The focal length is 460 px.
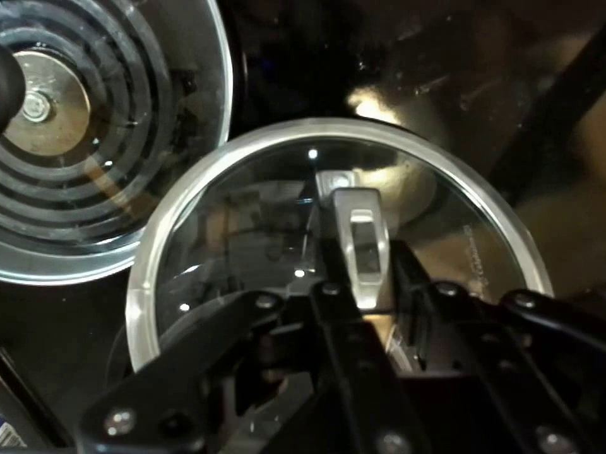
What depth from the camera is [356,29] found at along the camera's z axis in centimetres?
24.5

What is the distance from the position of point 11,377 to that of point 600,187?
15.41 inches

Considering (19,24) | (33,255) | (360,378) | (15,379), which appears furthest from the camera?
(15,379)

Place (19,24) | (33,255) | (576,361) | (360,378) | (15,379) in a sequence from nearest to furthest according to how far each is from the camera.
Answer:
(360,378) → (576,361) → (19,24) → (33,255) → (15,379)

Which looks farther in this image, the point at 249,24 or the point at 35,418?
the point at 35,418

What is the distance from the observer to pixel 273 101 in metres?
0.256

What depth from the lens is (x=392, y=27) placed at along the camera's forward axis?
0.245m

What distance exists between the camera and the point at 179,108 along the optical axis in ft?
0.787

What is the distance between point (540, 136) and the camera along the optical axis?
10.45 inches

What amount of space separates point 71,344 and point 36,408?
0.059 m

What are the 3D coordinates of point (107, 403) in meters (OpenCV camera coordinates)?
(-0.036, 0.033, 0.085)

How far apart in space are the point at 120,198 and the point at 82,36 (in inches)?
3.36

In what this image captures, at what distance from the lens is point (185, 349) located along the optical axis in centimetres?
10.0

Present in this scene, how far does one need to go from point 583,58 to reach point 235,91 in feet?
0.605

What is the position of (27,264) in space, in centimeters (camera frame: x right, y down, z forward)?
(-15.2, 2.1, 24.9)

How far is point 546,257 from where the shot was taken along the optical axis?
0.290 m

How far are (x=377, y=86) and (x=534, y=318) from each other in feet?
0.556

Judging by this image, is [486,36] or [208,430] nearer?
[208,430]

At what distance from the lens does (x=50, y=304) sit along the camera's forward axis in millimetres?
295

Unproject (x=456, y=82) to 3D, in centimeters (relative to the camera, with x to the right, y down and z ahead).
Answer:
(8.3, -7.8, 25.5)

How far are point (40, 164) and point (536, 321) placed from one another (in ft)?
0.818

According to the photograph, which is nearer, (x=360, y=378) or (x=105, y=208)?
(x=360, y=378)

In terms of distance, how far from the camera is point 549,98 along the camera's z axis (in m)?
0.259
